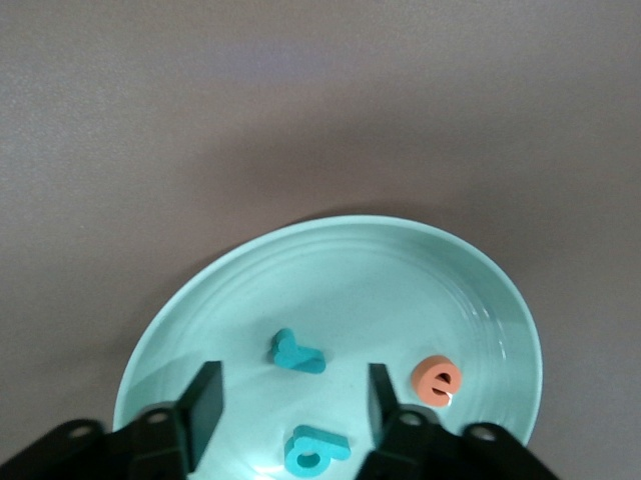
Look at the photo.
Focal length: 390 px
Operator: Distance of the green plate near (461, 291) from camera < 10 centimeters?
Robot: no
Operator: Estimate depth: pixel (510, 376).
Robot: It's about 19.9 centimeters away.
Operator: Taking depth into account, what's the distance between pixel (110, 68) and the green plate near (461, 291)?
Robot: Estimated: 17.9 centimeters.
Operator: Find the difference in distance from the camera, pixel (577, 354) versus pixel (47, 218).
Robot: It's 6.5 centimeters farther away.
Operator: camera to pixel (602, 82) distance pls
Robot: It's 18.4 centimeters away.
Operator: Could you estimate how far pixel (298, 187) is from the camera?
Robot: It's 17.3 centimeters away.
